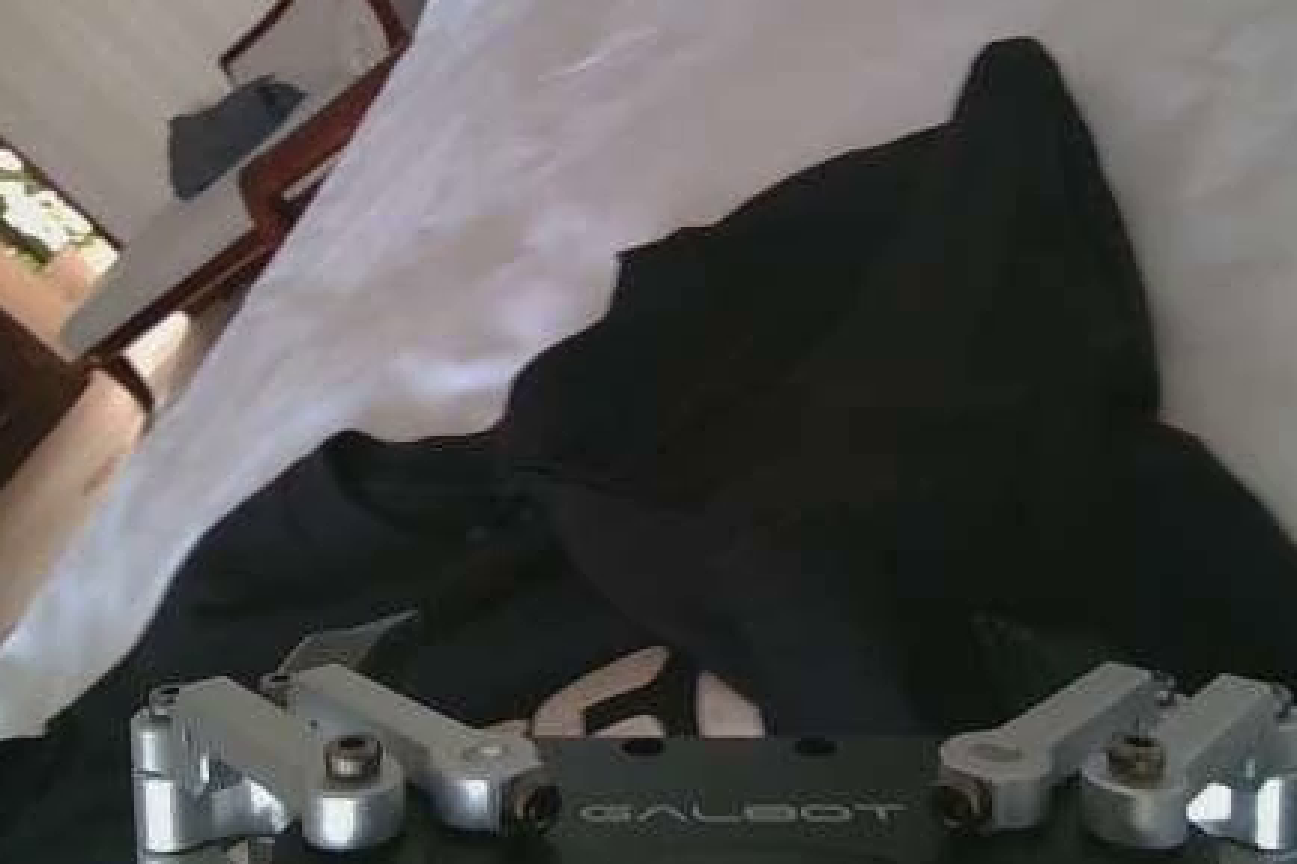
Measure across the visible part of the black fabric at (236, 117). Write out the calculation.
Physical span ≈ 44.8 cm
Opposite edges: (170, 167), (285, 81)
Span in the image = √((285 - 170)² + (167 - 81)²) = 144 px
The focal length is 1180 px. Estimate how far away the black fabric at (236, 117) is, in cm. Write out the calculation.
Depth = focal length · physical span / span in the image = 1180 · 44.8 / 144 = 367.1 cm
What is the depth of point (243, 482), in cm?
52.2
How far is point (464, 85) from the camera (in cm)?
82.5
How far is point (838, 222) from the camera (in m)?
0.365
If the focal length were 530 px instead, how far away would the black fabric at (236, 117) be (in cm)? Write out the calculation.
Depth = focal length · physical span / span in the image = 530 · 44.8 / 144 = 164.9 cm
